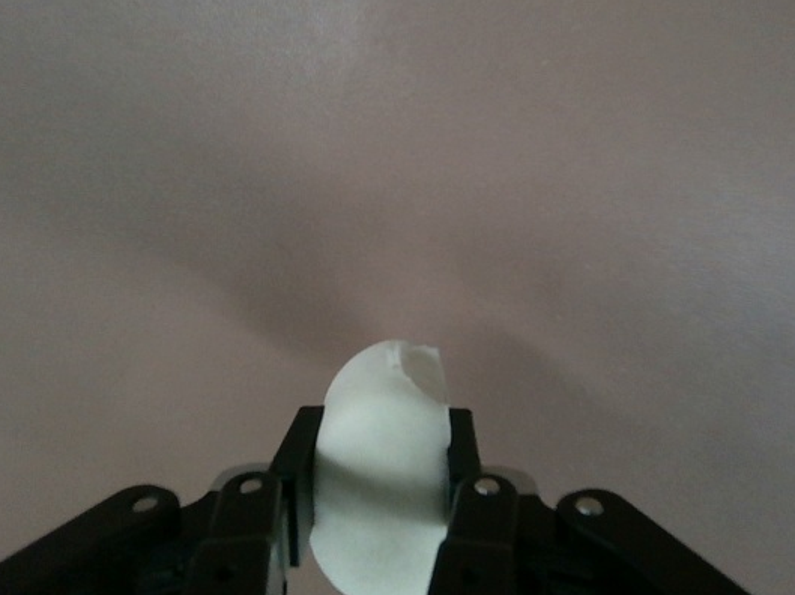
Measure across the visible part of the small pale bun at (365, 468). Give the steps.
Actual size ≈ 3.1 cm
Opposite edges: (315, 465), (447, 474)
Size in the image = √((447 − 315)² + (474 − 465)²) = 132 px
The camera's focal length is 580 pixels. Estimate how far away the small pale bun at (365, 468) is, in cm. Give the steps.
Distance = focal length × actual size ÷ size in the image = 580 × 3.1 ÷ 132 = 13.6 cm
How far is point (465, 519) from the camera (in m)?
0.10
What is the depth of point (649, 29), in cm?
22.1
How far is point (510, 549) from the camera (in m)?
0.09
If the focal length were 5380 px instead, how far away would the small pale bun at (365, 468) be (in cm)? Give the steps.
Distance = focal length × actual size ÷ size in the image = 5380 × 3.1 ÷ 132 = 126.3 cm
